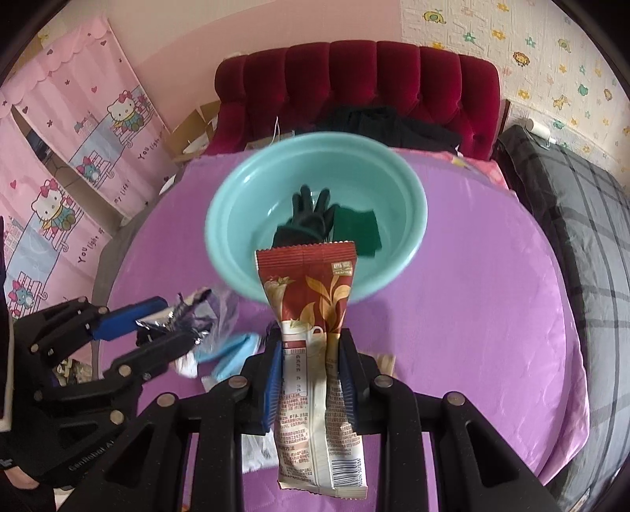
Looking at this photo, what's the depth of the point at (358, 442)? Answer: Roughly 10 cm
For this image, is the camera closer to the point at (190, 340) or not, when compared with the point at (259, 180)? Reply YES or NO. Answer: YES
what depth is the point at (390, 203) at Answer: Roughly 31 cm
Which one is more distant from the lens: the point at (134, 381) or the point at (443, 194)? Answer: The point at (443, 194)
